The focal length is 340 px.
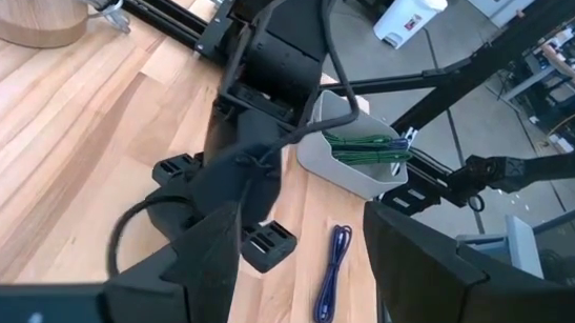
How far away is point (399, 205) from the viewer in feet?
2.775

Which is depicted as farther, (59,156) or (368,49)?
(368,49)

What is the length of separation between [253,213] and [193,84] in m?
0.369

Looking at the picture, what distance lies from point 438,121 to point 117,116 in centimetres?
322.0

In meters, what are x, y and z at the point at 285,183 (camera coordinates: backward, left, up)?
(-0.560, 0.004, -0.036)

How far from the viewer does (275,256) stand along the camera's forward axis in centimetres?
33.1

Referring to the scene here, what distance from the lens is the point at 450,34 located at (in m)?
4.282

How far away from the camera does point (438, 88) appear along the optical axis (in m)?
0.611

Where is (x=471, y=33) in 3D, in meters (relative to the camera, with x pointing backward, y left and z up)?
(-4.841, -2.578, 1.802)

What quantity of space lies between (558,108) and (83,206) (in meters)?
5.557

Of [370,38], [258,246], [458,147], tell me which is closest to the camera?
[258,246]

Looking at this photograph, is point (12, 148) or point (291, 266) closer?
point (12, 148)

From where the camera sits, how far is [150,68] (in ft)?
1.741

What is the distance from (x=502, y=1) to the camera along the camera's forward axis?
4.779 m

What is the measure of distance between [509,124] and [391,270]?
16.674ft

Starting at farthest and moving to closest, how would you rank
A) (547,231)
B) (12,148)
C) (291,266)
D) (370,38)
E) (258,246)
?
(370,38), (547,231), (291,266), (12,148), (258,246)

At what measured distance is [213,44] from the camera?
0.607 metres

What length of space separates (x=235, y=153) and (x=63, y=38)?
0.384 m

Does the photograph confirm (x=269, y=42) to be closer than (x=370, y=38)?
Yes

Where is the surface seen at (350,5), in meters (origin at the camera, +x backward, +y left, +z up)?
(-3.620, -0.664, 1.652)

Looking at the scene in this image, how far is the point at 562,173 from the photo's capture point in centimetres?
67.9

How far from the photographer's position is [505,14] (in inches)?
190.25

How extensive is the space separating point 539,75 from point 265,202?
539.4 cm
